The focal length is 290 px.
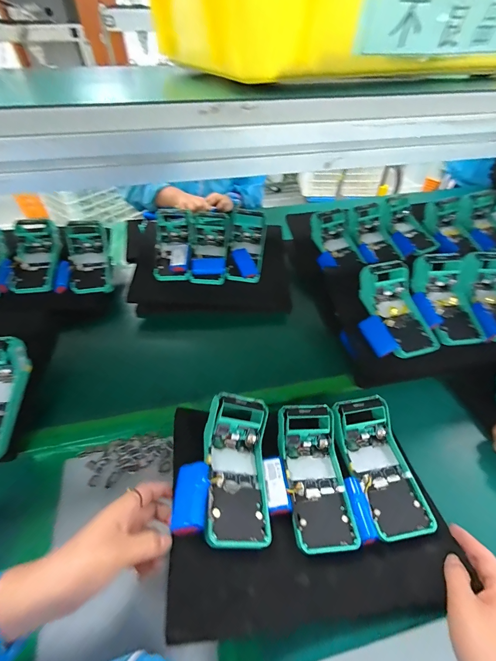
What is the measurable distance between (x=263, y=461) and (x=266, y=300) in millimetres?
402

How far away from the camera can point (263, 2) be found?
20.3 centimetres

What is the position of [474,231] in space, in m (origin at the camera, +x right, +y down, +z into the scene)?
(0.589, -0.258, 0.762)

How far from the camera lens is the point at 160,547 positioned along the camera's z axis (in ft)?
0.913

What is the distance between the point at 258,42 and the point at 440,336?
0.493m

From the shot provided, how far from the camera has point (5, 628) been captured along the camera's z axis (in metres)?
0.220

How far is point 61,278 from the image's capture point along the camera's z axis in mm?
611

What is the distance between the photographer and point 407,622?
0.308m

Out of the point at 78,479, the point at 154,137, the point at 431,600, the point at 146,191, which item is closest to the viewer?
the point at 154,137

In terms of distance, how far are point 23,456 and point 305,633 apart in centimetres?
42.7

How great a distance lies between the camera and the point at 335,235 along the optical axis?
72.9 cm

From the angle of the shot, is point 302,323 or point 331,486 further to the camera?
point 302,323

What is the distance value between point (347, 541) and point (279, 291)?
49.4 centimetres

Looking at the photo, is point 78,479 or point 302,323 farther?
point 302,323

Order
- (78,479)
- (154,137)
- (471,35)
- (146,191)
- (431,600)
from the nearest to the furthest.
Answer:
(154,137), (471,35), (431,600), (78,479), (146,191)

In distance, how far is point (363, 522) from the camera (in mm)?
347

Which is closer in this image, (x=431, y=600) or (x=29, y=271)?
(x=431, y=600)

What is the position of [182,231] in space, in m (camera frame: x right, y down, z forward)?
(-0.151, -0.228, 0.674)

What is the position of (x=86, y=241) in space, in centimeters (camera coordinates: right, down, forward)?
(-36.0, -20.0, 65.5)

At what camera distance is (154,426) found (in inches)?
18.42

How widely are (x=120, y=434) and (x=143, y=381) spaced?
0.255 meters

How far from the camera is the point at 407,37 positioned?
0.842 feet

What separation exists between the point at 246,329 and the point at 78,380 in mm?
384
